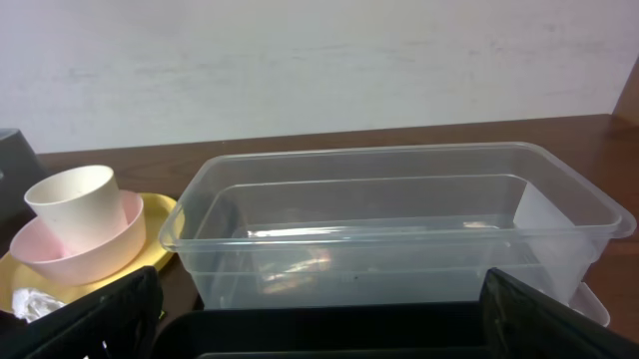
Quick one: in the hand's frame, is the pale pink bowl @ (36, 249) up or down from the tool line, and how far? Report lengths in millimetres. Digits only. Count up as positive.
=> -124
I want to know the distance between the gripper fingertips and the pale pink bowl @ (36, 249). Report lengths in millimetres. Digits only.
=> 354
